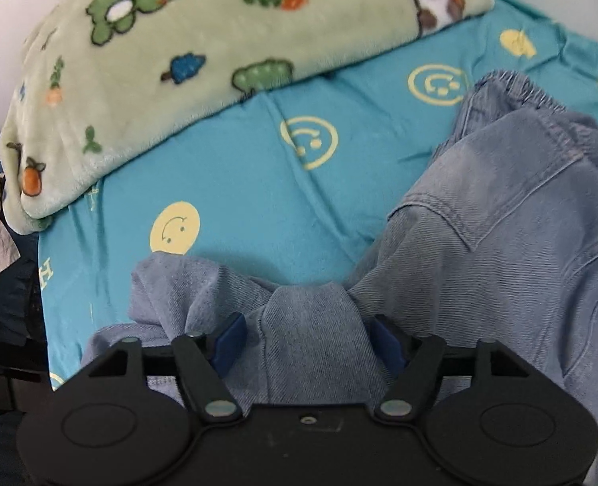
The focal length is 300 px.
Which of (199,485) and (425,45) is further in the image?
(425,45)

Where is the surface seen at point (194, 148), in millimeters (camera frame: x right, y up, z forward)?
(-121, 110, 317)

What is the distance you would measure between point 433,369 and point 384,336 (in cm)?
3.5

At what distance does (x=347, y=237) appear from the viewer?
0.23 m

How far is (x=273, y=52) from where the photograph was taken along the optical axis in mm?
297

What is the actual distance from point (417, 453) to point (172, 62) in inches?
16.11

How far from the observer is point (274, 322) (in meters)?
0.13

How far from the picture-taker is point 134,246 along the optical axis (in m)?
0.30

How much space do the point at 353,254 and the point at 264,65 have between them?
0.799ft

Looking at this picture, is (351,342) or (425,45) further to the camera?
(425,45)

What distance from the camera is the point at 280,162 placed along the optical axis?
0.893 ft

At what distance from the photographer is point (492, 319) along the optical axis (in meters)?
0.11

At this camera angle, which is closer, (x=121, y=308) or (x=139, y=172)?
(x=121, y=308)

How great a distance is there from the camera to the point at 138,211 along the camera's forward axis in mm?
313

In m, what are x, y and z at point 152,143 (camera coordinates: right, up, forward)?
(-0.187, 0.128, 0.331)

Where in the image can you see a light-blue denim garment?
(501, 225)

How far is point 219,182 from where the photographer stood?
11.34 inches

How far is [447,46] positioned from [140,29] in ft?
1.32
